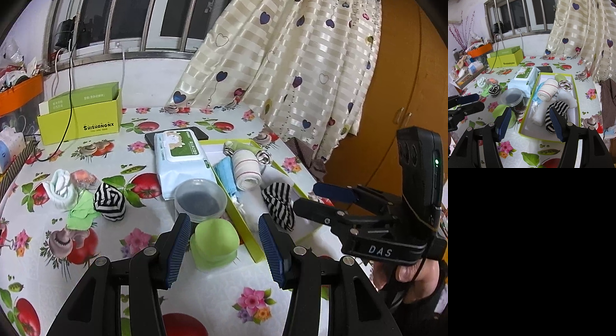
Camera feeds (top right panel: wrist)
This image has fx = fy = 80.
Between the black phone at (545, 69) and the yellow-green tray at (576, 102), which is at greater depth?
the black phone

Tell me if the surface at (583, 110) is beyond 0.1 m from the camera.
yep

